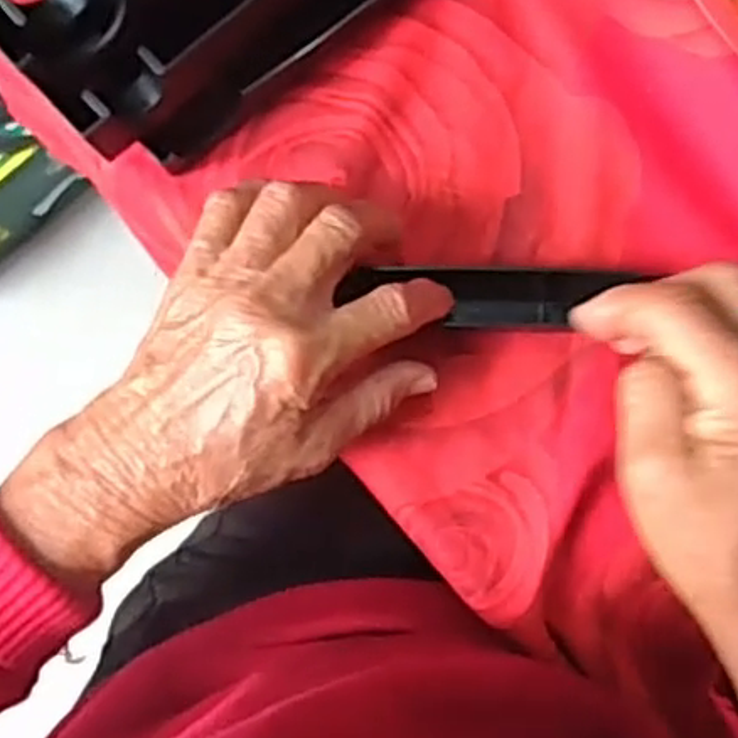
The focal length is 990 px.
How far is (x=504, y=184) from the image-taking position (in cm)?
41.2

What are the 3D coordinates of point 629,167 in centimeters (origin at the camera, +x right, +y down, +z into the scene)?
(11.2, -8.6, 40.6)

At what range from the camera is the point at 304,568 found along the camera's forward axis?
0.486 meters

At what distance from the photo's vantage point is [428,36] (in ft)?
1.360

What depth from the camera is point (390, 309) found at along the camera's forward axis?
337mm

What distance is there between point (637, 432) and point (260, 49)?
0.679ft

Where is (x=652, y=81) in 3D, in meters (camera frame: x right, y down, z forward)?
(0.123, -0.124, 0.407)

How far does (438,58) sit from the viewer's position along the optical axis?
0.415 meters

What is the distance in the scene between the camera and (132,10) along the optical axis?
0.343 m

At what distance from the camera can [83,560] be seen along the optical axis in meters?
0.337

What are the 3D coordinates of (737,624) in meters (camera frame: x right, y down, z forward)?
(0.112, 0.077, 0.292)

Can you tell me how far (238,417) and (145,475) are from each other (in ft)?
0.120

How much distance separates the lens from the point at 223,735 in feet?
0.920

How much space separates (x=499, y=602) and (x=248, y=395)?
5.73 inches

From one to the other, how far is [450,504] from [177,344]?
13.2 centimetres

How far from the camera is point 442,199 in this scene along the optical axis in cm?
41.2
